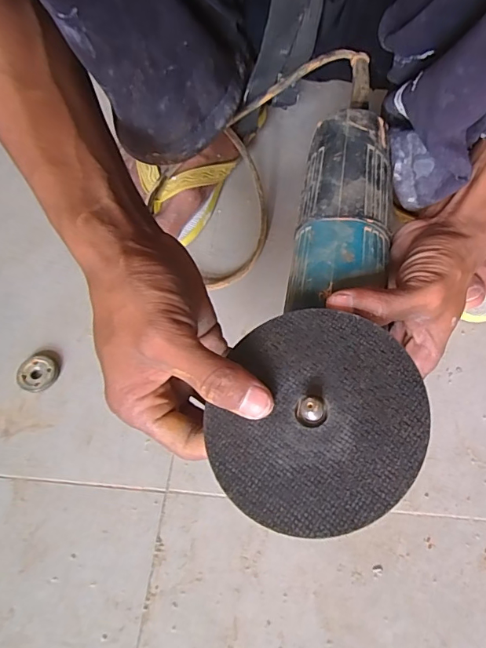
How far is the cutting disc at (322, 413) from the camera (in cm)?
20.9
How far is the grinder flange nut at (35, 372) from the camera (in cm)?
36.3
